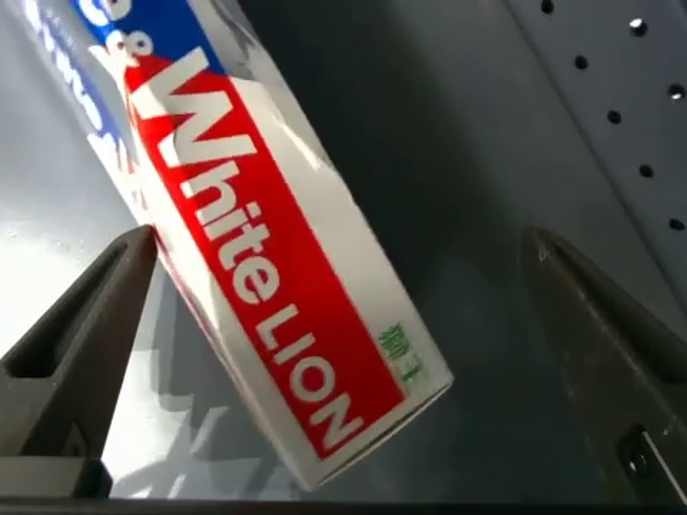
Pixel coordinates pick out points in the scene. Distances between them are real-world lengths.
how far apart point (596, 103) and point (617, 46)
Round it.
1 inch

6 inches: is point (236, 120) farther than that from the camera? (yes/no)
No

Tell me the distance from the viewpoint to point (610, 53). Round it.
8 inches

Please report the distance between the lens and point (617, 46). Round it.
7 inches

